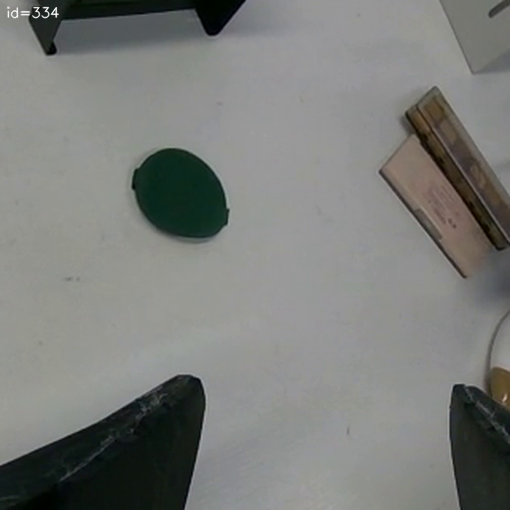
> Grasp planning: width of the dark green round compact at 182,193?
~0.054 m
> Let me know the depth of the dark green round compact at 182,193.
~0.339 m
